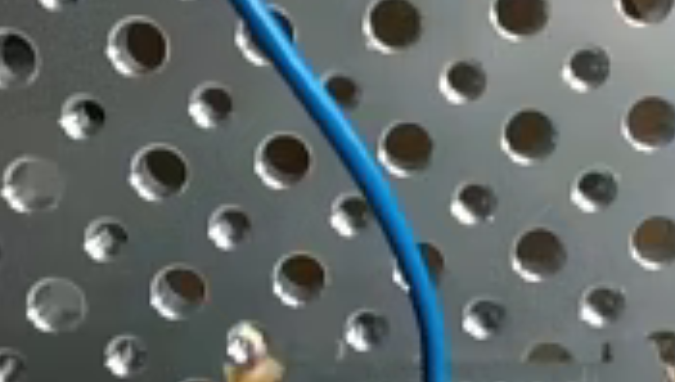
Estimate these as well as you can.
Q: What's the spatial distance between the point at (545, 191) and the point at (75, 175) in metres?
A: Roughly 0.076 meters.
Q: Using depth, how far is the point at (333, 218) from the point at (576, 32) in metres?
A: Roughly 0.050 meters.
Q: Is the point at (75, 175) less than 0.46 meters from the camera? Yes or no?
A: Yes.
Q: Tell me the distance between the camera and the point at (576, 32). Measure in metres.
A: Roughly 0.184 meters.
